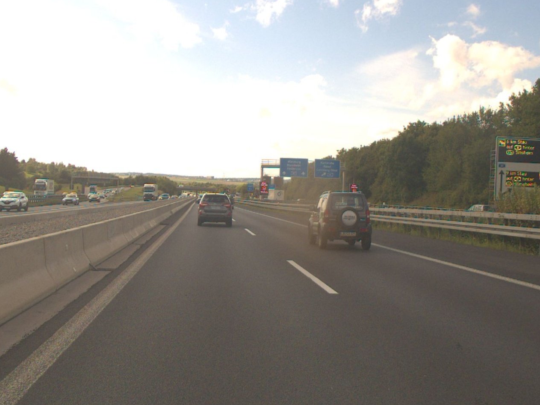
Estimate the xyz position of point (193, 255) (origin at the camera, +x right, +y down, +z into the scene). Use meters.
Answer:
(-2.06, 1.35, 18.52)

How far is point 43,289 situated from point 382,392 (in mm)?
6382

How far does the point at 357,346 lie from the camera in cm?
735

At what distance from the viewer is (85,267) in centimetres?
1358

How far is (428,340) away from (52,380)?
4.04m

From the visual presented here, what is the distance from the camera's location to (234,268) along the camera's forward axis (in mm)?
15119

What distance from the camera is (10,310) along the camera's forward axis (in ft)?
27.7

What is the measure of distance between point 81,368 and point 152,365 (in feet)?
2.14

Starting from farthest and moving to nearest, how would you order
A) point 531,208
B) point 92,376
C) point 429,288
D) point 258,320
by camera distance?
point 531,208 > point 429,288 > point 258,320 > point 92,376

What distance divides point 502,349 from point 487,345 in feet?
0.76

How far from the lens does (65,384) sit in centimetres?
571

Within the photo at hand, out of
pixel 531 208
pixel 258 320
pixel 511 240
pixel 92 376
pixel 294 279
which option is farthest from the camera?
pixel 511 240

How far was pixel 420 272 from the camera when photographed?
15096 millimetres

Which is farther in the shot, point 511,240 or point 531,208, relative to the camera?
point 511,240

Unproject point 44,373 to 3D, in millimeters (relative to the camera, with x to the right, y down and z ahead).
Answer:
(-1969, 1421, 5957)

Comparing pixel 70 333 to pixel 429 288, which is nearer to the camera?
pixel 70 333

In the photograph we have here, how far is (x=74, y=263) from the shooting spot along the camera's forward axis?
42.7ft

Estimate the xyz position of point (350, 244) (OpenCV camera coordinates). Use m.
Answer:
(2.35, 1.18, 20.32)

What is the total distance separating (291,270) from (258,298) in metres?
4.42

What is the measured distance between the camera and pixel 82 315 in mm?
8887

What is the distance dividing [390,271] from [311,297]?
492cm

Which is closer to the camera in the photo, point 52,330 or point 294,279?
point 52,330

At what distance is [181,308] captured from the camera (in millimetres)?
9537
